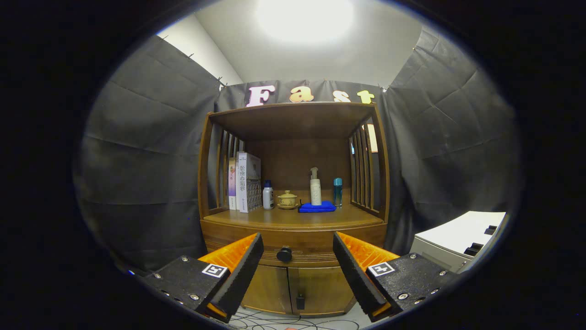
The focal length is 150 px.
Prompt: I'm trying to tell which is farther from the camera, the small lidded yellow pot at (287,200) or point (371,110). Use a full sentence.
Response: Of the pair the small lidded yellow pot at (287,200) and point (371,110), the one farther out is the small lidded yellow pot at (287,200).

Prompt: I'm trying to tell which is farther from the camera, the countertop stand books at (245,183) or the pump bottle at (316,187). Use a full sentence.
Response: Of the pair the countertop stand books at (245,183) and the pump bottle at (316,187), the one farther out is the pump bottle.

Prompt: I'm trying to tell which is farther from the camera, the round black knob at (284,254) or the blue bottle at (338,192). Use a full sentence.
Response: Of the pair the round black knob at (284,254) and the blue bottle at (338,192), the one farther out is the blue bottle.

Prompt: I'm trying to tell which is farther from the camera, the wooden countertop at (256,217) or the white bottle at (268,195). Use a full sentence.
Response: Of the pair the wooden countertop at (256,217) and the white bottle at (268,195), the one farther out is the white bottle.

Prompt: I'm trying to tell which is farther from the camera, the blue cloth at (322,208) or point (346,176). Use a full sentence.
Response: Of the pair the blue cloth at (322,208) and point (346,176), the one farther out is point (346,176).

